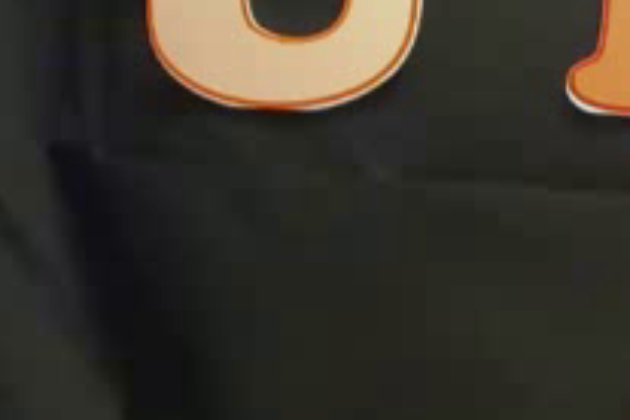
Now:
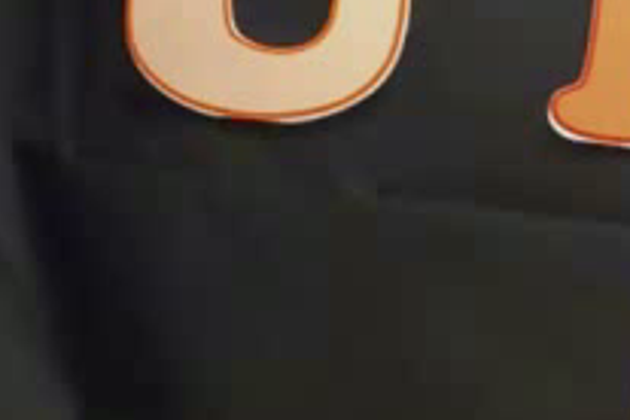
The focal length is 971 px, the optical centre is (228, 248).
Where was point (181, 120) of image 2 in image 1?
[206, 113]
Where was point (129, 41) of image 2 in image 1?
[151, 38]
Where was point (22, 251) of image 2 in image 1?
[59, 249]
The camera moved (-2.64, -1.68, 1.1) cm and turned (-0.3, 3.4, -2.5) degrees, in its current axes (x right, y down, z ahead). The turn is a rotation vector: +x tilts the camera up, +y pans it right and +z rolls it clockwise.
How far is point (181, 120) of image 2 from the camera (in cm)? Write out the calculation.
Match in image 1: (206, 113)
Lens distortion: too large to triangulate
Depth ≈ 94.7 cm
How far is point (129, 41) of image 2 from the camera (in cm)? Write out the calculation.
Match in image 1: (151, 38)
Lens distortion: too large to triangulate
Depth ≈ 95.4 cm
